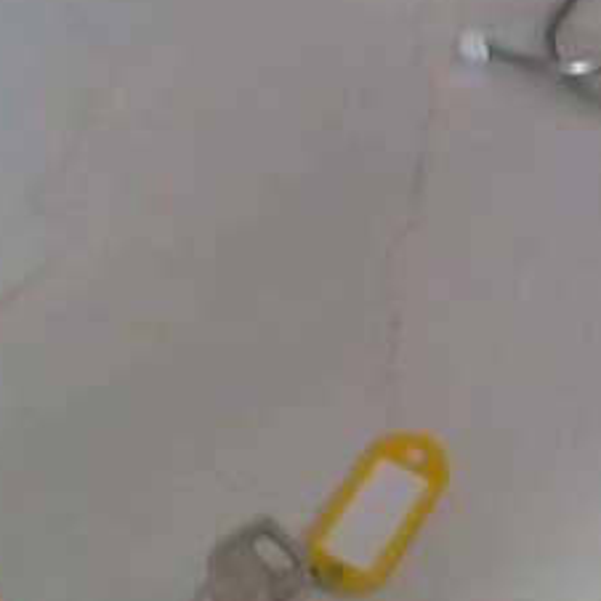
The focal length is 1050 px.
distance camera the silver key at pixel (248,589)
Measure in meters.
Its depth is about 0.254 meters.

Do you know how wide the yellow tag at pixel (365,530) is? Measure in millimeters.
About 23 millimeters, judging by the image.

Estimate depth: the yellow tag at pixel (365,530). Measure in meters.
I'd estimate 0.262 meters.

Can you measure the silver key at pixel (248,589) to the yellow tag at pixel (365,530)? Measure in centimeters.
It comes to 3.2 centimeters.

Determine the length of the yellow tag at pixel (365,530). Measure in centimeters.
4.8 centimeters or so.

